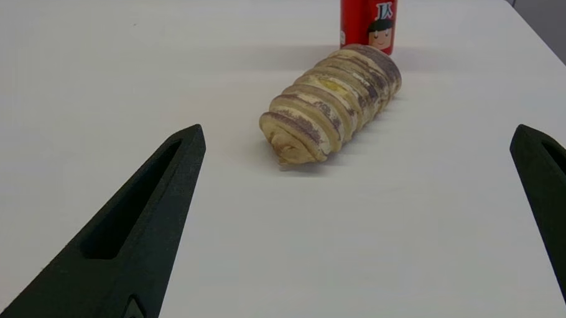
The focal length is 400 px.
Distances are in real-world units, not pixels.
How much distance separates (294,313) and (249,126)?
0.182 metres

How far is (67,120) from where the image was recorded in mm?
401

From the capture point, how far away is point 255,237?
285mm

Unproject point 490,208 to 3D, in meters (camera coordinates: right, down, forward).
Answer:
(0.152, 0.037, 0.281)

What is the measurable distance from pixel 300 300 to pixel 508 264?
137mm

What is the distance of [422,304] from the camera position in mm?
238

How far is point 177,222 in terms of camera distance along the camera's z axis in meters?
0.111

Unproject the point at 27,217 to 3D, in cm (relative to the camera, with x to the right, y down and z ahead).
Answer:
(-19.0, 4.4, 31.8)

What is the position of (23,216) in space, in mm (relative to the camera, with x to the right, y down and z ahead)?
(-194, 43, 320)

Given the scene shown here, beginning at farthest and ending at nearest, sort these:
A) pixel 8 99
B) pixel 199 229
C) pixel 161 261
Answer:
pixel 8 99 > pixel 199 229 > pixel 161 261

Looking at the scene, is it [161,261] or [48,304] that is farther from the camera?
[161,261]

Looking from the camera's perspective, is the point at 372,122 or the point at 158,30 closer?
the point at 372,122

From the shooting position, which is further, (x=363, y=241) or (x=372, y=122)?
(x=372, y=122)

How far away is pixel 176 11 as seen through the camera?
0.577 meters

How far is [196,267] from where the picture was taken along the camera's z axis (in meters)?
0.273

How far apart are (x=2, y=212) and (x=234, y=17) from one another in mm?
360

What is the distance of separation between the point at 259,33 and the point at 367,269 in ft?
1.156

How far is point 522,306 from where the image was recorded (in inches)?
9.05

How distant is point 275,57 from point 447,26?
0.227 metres

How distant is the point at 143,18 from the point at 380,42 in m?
0.340

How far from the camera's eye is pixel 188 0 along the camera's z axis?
1.992 feet

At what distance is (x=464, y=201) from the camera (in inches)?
11.37

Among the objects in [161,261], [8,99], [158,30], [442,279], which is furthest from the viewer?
[158,30]
